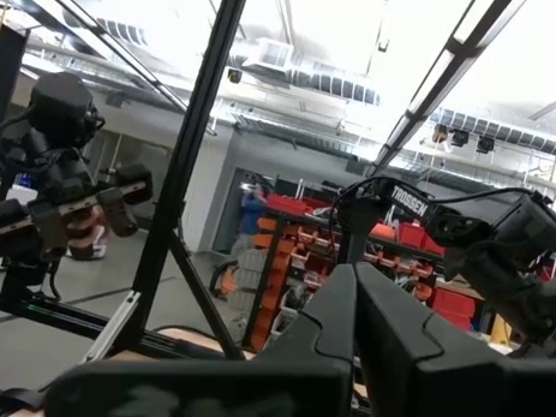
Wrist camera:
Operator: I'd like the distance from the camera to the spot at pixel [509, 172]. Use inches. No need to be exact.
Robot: approx. 173 inches
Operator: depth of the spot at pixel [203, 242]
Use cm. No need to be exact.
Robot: approx. 524 centimeters
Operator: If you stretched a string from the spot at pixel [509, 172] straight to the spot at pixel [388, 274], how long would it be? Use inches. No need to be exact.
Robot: approx. 128 inches
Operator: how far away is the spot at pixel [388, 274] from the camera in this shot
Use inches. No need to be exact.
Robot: approx. 83 inches
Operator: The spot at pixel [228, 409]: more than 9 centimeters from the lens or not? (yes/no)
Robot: no
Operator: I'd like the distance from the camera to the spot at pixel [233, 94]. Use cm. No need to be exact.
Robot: approx. 486 centimeters
